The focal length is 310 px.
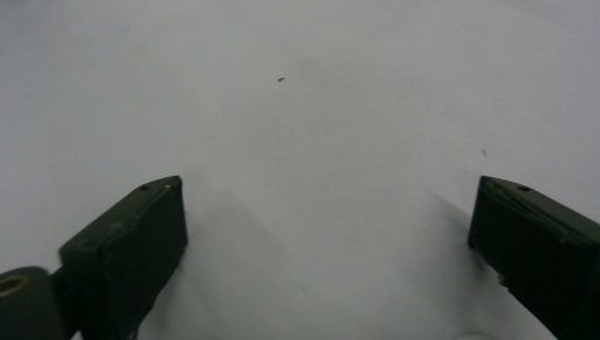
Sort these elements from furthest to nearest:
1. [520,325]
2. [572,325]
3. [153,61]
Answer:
[153,61]
[520,325]
[572,325]

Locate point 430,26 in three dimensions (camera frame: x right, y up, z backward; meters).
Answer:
(0.062, 0.067, -0.144)

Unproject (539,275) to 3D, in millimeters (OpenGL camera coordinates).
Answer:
(51, -22, -64)

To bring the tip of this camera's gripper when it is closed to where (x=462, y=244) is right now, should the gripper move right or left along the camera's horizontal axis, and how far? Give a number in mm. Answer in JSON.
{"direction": "right", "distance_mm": 44}

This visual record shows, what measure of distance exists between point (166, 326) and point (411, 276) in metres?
0.074

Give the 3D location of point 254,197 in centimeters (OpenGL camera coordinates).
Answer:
(-1.6, -1.0, -10.6)

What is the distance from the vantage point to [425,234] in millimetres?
100

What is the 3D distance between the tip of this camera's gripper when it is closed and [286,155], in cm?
1.8

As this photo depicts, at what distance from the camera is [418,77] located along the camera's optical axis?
13.0 centimetres

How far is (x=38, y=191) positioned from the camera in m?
0.107

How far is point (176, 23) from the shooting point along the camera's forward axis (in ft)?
0.476

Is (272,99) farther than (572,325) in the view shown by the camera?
Yes

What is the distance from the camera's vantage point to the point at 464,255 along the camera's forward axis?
97 mm

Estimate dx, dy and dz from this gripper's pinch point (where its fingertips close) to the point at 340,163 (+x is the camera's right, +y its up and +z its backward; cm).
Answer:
(0.6, 0.9, 0.1)

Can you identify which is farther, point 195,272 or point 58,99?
point 58,99

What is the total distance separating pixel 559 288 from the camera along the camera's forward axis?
0.060 m

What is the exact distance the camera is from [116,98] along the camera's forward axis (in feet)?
0.411

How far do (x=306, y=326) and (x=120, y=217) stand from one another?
5.8 centimetres

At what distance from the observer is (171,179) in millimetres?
82

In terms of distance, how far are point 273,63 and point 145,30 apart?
6.5cm

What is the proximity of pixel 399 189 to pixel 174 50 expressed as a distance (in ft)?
0.371

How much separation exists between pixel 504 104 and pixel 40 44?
8.02 inches

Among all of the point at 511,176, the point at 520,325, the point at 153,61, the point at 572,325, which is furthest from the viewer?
the point at 153,61

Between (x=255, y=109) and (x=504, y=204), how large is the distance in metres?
0.089

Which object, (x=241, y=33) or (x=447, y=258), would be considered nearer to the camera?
(x=447, y=258)

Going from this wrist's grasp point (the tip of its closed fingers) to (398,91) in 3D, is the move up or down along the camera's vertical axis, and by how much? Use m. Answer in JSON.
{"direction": "up", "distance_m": 0.039}

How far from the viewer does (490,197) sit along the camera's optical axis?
0.076 meters
